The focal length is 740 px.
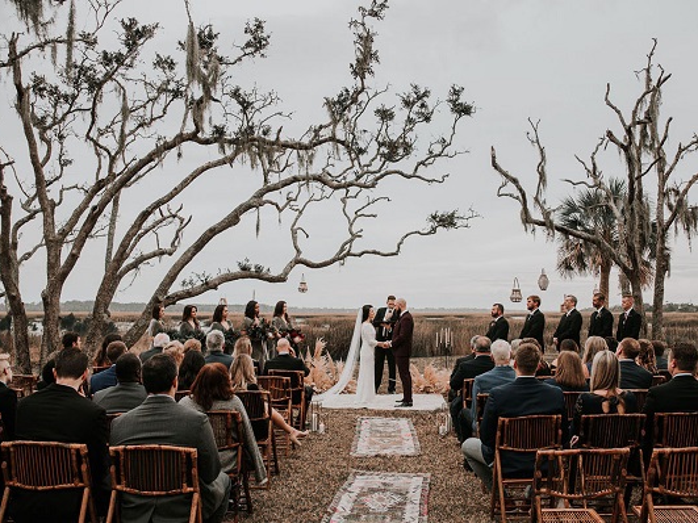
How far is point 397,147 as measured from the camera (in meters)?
18.0

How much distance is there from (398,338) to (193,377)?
5940 millimetres

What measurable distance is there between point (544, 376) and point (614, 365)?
229cm

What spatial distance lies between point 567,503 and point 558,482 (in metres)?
0.40

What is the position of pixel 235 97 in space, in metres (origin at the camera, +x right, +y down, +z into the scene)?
(-2.41, -3.49, 15.84)

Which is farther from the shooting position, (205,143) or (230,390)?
(205,143)

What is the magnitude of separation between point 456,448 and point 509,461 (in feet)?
11.0

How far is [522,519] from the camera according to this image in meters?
5.52

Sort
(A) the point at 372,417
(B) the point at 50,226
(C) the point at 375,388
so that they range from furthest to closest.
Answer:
(B) the point at 50,226 > (C) the point at 375,388 > (A) the point at 372,417

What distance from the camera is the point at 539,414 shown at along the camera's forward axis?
5064mm

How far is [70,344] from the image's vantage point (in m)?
7.26

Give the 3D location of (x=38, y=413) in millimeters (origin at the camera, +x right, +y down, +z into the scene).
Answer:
(-1688, 826, 4038)

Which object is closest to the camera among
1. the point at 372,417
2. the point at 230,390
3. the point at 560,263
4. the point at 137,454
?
the point at 137,454

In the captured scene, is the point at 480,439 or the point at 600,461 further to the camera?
the point at 480,439

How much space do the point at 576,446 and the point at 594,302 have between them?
6.68 m

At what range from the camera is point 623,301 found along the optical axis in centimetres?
1105

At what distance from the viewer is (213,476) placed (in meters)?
4.09

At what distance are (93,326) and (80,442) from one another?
500 inches

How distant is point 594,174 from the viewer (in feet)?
54.8

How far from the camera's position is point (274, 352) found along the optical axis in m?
13.3

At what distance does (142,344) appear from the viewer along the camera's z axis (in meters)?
32.7

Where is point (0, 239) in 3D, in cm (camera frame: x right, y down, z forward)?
(-669, -42, 1424)

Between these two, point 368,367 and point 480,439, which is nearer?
point 480,439
